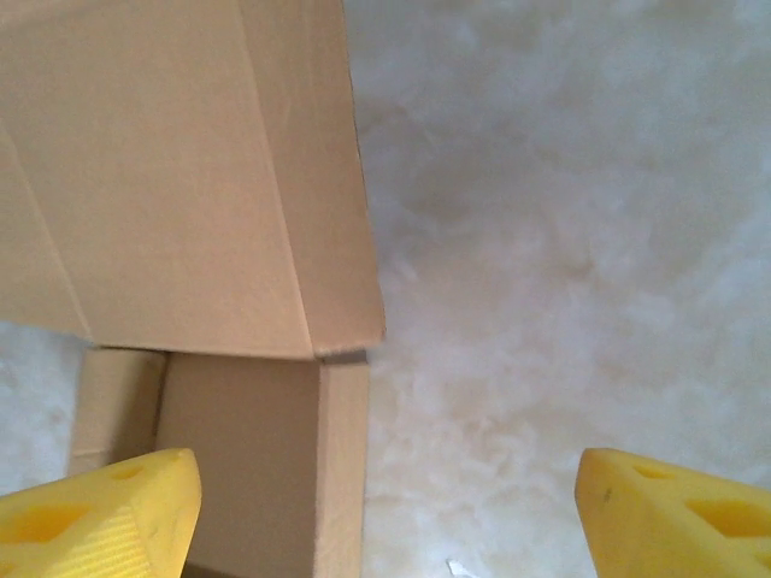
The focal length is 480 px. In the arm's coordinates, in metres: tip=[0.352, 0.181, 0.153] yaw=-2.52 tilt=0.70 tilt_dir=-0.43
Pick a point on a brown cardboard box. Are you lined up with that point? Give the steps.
Brown cardboard box: pixel (122, 379)
Where the gripper would land if lowered vertically: (504, 409)
Gap right in the image ≈ -0.212 m
Gap up in the image ≈ 0.013 m
Image right, in the arm's axes = (cos(yaw), sin(yaw)) = (cos(-2.52), sin(-2.52)) = (-0.813, -0.582)
Image up, in the arm's axes = (-sin(yaw), cos(yaw)) = (0.582, -0.813)
Move = gap right × image right + gap up × image up = -0.212 × (-0.813, -0.582) + 0.013 × (0.582, -0.813) = (0.180, 0.113) m
New position = tip + move = (0.352, 0.181) + (0.180, 0.113) = (0.532, 0.294) m
Distance to move = √(0.180² + 0.113²) = 0.213 m
Lined up (within 0.02 m)? 0.213 ≥ 0.02, so no
